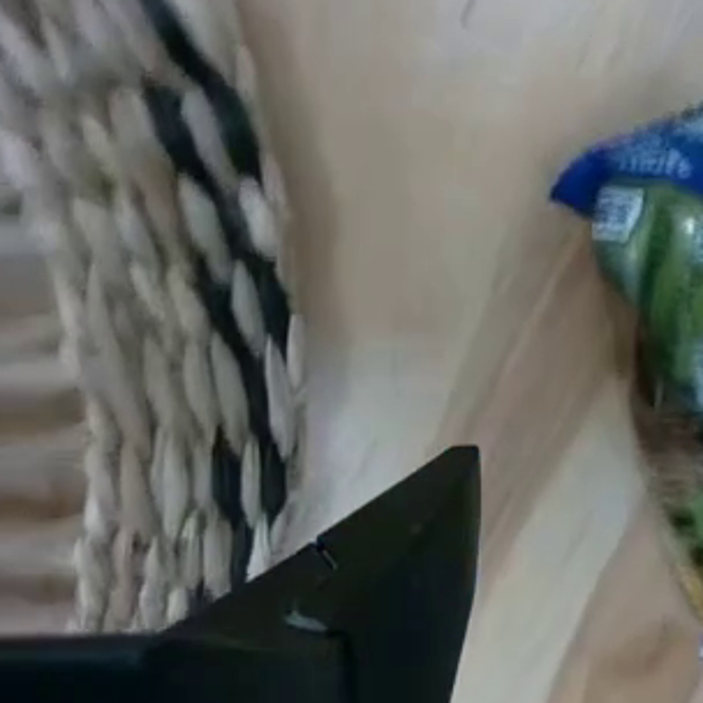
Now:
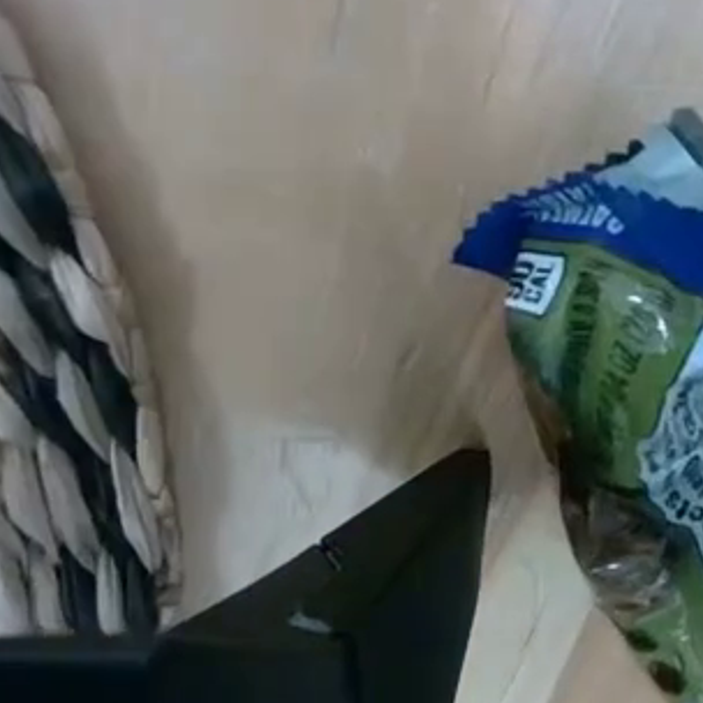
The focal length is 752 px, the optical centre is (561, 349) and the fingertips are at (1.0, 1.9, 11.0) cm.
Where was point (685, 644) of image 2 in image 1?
out of view
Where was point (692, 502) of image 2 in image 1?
out of view
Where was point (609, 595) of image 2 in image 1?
[660, 469]
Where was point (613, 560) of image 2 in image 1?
[666, 439]
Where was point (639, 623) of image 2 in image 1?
[685, 505]
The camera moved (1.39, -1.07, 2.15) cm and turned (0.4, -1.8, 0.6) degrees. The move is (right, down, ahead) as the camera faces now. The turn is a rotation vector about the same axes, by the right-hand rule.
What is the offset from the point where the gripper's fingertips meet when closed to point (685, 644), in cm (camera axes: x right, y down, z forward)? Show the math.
In image 1: out of view, so can't triangulate
Estimated depth ≈ 9.9 cm
Right of the camera = (x - centre x) · depth / focal length = (685 - 561) · 9.9 / 752 = 1.6 cm
Down from the camera = (y - centre y) · depth / focal length = (644 - 349) · 9.9 / 752 = 3.9 cm
From the fingertips = (right, down, depth) - fingertips = (1.6, 3.9, 9.9) - (1.0, 1.9, 11.0) = (0.6, 2.0, -1.1) cm
Between the fingers? maybe
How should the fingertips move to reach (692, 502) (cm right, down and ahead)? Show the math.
In image 1: out of view, so can't triangulate
Estimated depth ≈ 9.0 cm
Right of the camera = (x - centre x) · depth / focal length = (692 - 561) · 9.0 / 752 = 1.6 cm
Down from the camera = (y - centre y) · depth / focal length = (502 - 349) · 9.0 / 752 = 1.8 cm
From the fingertips = (right, down, depth) - fingertips = (1.6, 1.8, 9.0) - (1.0, 1.9, 11.0) = (0.6, -0.1, -2.0) cm
Between the fingers? yes
